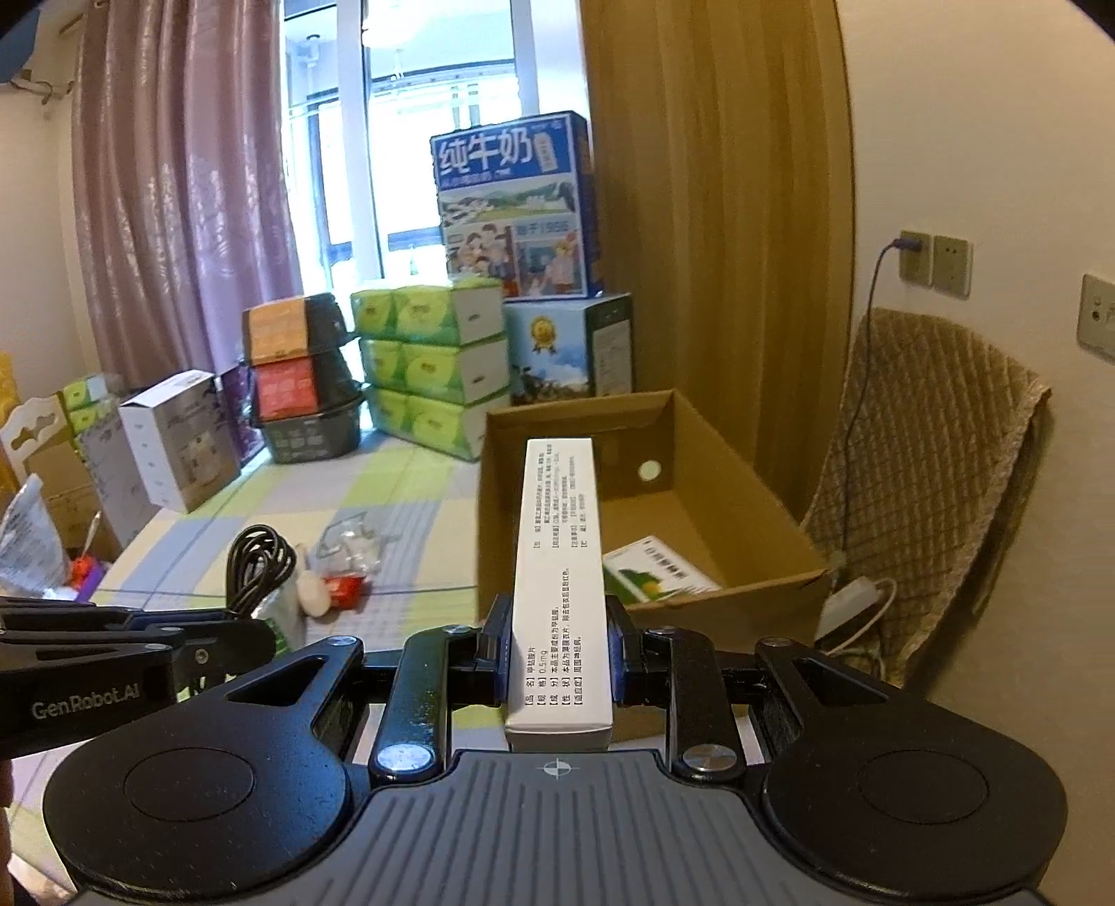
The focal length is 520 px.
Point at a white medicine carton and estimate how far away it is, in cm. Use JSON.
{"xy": [559, 696], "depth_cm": 10.2}
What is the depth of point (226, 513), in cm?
66.4
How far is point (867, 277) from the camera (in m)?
0.794
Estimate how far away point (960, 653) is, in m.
0.634
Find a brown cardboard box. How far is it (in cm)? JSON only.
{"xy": [706, 504], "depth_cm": 51.1}
